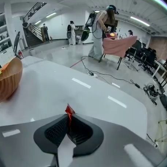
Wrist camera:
<question>Which one is farther, camera-wise: pixel (32,78) or pixel (89,49)?</question>
<answer>pixel (89,49)</answer>
<question>Which one is farther, camera-wise: pixel (99,87) or pixel (61,58)?</question>
<answer>pixel (61,58)</answer>
<question>Which one is farther, camera-wise: pixel (92,60) or pixel (67,76)?</question>
<answer>pixel (92,60)</answer>
<question>Pixel (32,63) — depth (centimetres)? No need to be exact. Leave out the unit.</question>
<answer>27</answer>
<question>What distance separates pixel (67,76) from pixel (89,49) (centimetres)? No need to be exact. Leave out the unit.</question>
<answer>272</answer>
